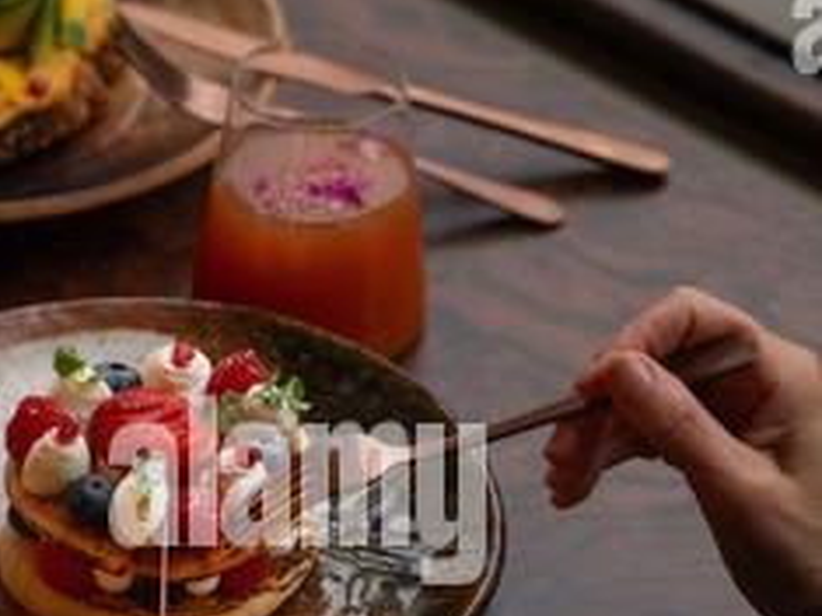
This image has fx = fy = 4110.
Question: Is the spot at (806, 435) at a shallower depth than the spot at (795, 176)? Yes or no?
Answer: yes

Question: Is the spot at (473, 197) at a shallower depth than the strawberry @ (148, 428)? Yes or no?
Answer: no

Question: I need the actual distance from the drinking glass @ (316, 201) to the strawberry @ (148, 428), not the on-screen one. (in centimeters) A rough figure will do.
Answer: approx 19 centimetres

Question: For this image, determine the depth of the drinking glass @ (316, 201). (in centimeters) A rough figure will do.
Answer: The camera is 159 centimetres from the drinking glass @ (316, 201).

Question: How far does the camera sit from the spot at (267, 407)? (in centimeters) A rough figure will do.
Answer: Looks like 147 centimetres.

